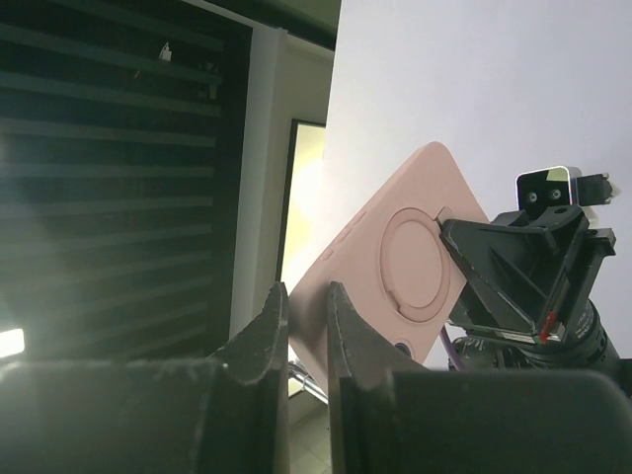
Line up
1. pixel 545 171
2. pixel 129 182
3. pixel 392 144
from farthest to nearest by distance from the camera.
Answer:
pixel 129 182
pixel 392 144
pixel 545 171

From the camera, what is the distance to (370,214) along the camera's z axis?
0.183m

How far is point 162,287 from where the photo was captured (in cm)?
208.8

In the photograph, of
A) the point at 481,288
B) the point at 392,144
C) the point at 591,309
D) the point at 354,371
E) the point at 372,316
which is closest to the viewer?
the point at 354,371

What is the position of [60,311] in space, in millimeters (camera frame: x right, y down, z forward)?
(-1178, 318, 1752)

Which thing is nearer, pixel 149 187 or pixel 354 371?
pixel 354 371

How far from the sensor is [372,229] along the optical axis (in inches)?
7.19

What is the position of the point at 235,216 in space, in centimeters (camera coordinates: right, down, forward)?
(-48.6, -15.1, 229.3)

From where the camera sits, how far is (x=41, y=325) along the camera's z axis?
5.617ft

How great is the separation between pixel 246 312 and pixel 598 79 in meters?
2.198

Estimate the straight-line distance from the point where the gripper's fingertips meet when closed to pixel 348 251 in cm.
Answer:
2.8

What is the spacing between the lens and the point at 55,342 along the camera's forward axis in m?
1.774

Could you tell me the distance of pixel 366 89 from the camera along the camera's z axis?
2.474 feet

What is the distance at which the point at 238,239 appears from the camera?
7.776ft

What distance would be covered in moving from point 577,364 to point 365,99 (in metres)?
0.621

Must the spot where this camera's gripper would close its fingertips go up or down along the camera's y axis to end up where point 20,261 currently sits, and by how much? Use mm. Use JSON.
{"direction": "down", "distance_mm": 61}

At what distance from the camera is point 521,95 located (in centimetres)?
58.5

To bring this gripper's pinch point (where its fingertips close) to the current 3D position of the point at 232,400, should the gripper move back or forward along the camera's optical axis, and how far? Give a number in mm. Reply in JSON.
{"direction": "back", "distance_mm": 112}

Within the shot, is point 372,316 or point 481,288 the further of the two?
point 481,288

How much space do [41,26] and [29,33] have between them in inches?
2.08

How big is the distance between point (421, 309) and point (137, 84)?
73.26 inches

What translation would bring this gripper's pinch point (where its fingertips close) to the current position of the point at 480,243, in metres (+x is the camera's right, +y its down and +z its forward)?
(0.094, -0.017, 0.070)

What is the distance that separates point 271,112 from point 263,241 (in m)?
0.746

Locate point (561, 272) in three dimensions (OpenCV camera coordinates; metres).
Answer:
(0.148, 0.018, 0.232)

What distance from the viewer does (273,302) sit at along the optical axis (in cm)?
11.6

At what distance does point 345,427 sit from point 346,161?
0.784 m
